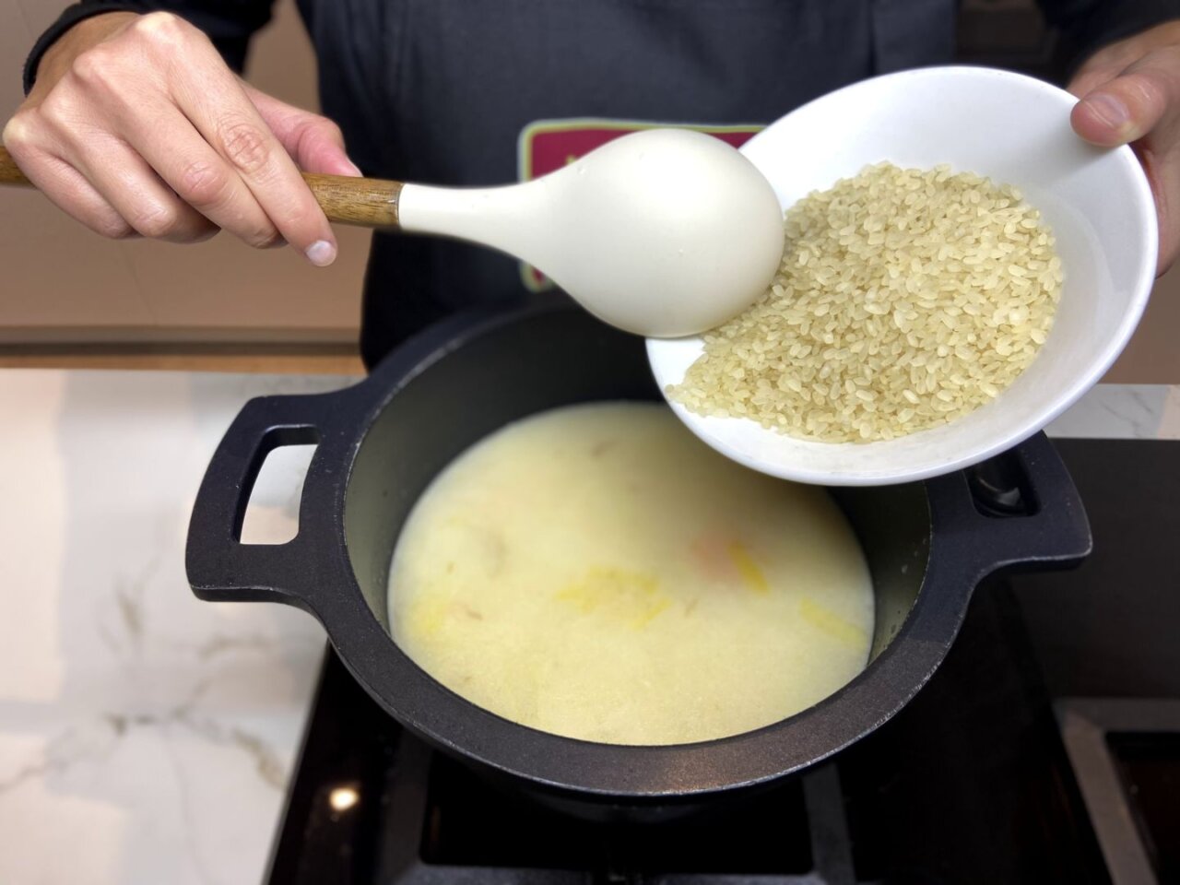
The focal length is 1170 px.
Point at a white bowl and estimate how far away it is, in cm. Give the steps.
Location: (998, 152)
Endpoints: (775, 475), (1073, 100)
Size in pixels = √((1073 − 775)² + (475 − 100)²) = 479 px
Physical size ≈ 16.5 cm
Depth = focal length × physical size ÷ size in pixels = 1170 × 16.5 ÷ 479 = 40.3 cm
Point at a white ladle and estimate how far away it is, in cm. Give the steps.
Location: (602, 223)
Endpoints: (0, 170), (779, 241)
Size in pixels = √((779 − 0)² + (241 − 170)²) = 782 px
Physical size ≈ 27.5 cm
Depth = focal length × physical size ÷ size in pixels = 1170 × 27.5 ÷ 782 = 41.1 cm
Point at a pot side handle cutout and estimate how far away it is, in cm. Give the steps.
Location: (277, 496)
Endpoints: (258, 543), (296, 445)
Size in pixels = √((296 − 258)² + (543 − 445)²) = 105 px
Physical size ≈ 4.6 cm
Depth = focal length × physical size ÷ size in pixels = 1170 × 4.6 ÷ 105 = 51.3 cm
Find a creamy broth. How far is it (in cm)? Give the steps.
Location: (627, 583)
Endpoints: (396, 551), (871, 615)
Size in pixels = √((871 − 396)² + (615 − 551)²) = 479 px
Physical size ≈ 20.2 cm
Depth = focal length × physical size ÷ size in pixels = 1170 × 20.2 ÷ 479 = 49.3 cm
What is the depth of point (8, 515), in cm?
51.5
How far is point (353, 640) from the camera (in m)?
0.370
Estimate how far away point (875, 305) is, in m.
0.400
